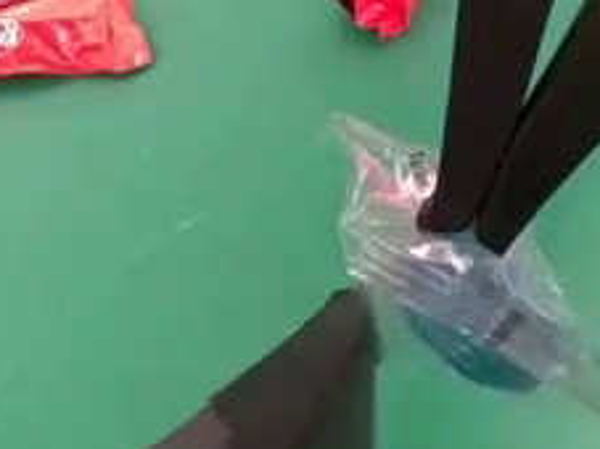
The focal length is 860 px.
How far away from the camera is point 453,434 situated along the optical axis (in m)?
0.261

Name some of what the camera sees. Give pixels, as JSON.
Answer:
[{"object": "clear greenish candy", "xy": [463, 294]}]

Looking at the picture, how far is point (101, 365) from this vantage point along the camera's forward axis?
28.1cm

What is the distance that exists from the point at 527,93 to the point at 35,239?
22.5 centimetres

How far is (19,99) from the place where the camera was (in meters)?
0.308

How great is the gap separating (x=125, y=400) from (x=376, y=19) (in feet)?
0.481

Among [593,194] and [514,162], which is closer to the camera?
[514,162]

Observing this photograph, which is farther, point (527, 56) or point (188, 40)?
point (188, 40)

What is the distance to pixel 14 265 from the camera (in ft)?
0.961

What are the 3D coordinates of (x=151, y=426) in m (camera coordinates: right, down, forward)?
(-0.044, 0.062, 0.274)

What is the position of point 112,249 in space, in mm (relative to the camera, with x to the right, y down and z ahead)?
(-60, 8, 290)

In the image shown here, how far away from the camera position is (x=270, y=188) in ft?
0.945

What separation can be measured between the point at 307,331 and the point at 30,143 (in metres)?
0.232

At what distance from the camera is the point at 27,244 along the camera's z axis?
0.965 ft

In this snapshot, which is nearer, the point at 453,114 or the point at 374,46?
the point at 453,114

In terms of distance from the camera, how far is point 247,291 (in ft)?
0.921

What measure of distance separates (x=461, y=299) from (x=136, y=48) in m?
0.222

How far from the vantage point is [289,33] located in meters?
0.302
